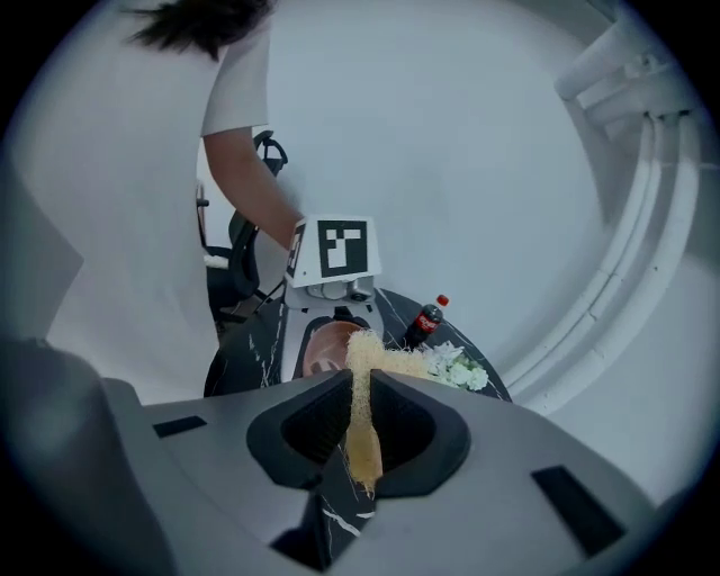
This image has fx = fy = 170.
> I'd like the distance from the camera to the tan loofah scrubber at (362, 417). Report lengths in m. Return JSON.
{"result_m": 0.098}
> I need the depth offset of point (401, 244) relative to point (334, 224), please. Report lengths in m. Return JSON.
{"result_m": 0.637}
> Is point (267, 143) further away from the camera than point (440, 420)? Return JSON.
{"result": true}
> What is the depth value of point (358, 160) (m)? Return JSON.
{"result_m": 0.677}
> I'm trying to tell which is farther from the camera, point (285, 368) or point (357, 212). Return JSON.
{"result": "point (357, 212)"}
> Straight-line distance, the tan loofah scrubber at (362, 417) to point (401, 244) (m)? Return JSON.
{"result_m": 0.763}
